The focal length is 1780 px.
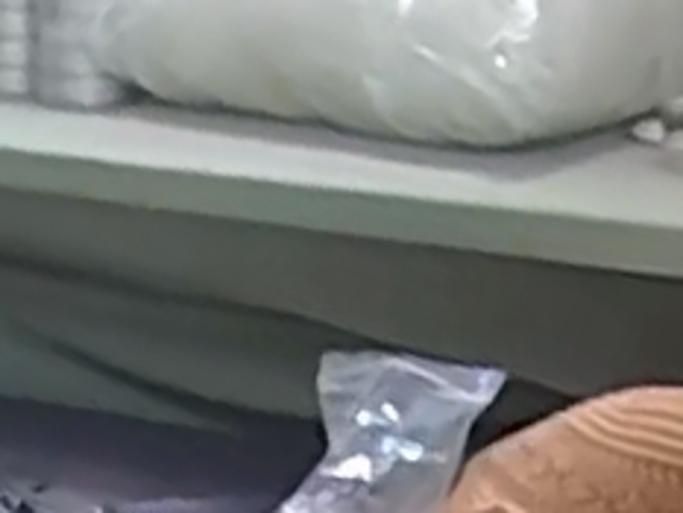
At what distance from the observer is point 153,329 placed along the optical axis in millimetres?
1194

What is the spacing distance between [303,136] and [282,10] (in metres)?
0.073

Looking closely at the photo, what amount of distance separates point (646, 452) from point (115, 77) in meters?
0.482

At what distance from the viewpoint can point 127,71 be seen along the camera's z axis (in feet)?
3.632

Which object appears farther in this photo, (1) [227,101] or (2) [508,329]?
(1) [227,101]

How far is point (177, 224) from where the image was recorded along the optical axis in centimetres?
98.7

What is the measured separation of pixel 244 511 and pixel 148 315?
269 mm

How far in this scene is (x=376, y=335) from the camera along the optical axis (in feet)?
3.374

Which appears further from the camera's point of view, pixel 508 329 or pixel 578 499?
pixel 508 329

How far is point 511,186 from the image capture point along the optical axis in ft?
2.869

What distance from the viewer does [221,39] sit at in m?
1.054

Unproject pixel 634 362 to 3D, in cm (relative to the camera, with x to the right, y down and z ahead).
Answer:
(15.1, 5.4, 92.0)

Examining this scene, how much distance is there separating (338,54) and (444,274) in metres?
0.152

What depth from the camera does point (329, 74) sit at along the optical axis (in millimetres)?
1005

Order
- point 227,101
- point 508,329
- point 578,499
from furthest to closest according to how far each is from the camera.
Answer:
point 227,101 → point 508,329 → point 578,499

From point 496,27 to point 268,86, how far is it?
0.625 feet

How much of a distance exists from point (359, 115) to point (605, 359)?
0.197m

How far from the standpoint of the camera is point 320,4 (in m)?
0.987

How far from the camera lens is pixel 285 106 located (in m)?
1.051

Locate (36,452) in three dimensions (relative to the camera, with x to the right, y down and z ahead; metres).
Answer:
(-0.174, 0.112, 1.023)

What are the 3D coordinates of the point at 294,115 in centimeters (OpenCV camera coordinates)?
(-2.8, -8.3, 105.2)

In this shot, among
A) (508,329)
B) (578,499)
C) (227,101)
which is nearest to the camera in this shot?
(578,499)
